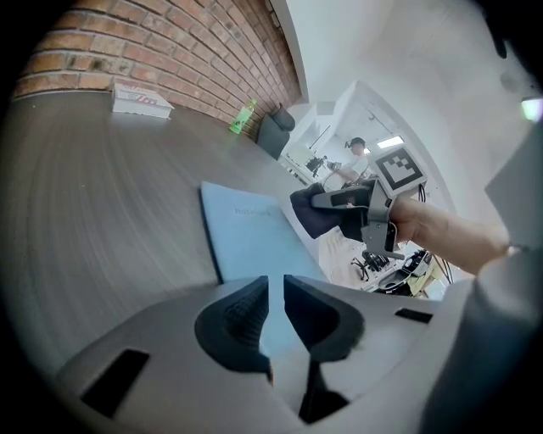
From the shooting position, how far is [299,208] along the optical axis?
0.817ft

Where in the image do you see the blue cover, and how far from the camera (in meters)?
[247,237], 0.153 meters

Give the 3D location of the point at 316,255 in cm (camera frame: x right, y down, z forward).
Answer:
(8.6, 8.3, 24.9)

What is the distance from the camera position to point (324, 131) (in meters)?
2.112

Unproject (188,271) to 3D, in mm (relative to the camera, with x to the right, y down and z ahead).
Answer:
(-71, 48, 92)

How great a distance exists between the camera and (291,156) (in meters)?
1.686

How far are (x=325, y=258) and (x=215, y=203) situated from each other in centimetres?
231.7

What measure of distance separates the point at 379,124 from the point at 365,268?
3.677 meters

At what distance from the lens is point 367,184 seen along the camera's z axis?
6.33 inches

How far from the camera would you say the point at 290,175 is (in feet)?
2.364

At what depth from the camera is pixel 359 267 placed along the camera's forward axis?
9.460ft

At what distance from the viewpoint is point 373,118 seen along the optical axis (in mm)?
2242

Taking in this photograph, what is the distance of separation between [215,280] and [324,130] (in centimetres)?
277.7

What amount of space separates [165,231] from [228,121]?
36.89 inches

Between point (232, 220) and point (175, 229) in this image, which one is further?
point (232, 220)

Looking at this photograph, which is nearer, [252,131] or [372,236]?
[372,236]

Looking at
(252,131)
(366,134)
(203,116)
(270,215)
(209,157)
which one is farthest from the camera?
(366,134)

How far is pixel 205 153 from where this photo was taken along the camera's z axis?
25.7cm
